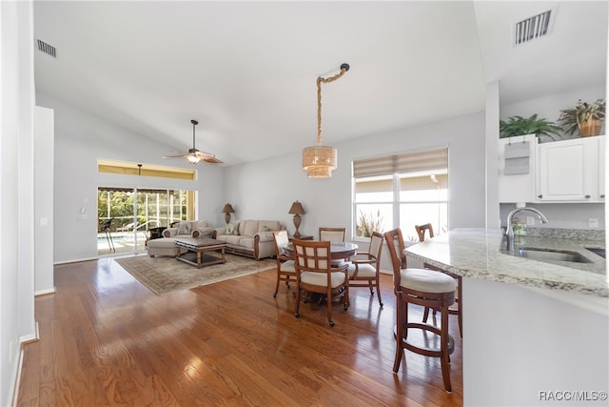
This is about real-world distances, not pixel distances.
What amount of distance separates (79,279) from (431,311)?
18.8ft

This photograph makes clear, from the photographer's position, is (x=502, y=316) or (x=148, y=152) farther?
(x=148, y=152)

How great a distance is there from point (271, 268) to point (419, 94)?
408cm

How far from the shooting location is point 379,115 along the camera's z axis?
410 cm

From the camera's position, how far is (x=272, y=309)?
2947 millimetres

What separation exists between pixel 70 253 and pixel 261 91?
19.1ft

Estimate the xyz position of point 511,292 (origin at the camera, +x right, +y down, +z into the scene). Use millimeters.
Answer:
(947, 405, 1075)

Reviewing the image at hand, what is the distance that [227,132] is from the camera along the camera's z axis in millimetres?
5793

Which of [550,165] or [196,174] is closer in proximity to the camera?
[550,165]

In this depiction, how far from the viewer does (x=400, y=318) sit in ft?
6.08

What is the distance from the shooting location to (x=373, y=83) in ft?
11.0

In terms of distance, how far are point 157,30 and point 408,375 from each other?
4584mm

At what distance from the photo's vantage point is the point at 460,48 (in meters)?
2.61

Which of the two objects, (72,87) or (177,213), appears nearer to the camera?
(72,87)

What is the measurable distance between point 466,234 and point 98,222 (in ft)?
26.2

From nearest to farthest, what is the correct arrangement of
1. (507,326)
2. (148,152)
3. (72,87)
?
(507,326)
(72,87)
(148,152)

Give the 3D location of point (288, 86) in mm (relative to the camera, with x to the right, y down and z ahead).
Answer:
(-247, -1840, 3695)

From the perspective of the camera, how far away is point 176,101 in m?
4.69

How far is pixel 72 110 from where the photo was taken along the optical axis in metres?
5.59

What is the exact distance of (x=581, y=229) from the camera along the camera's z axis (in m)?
2.44

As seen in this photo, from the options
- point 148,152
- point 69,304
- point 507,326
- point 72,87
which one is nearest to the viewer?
point 507,326

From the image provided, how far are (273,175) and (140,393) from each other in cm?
547

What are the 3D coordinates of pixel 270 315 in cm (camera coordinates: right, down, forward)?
(-40, 133, 277)
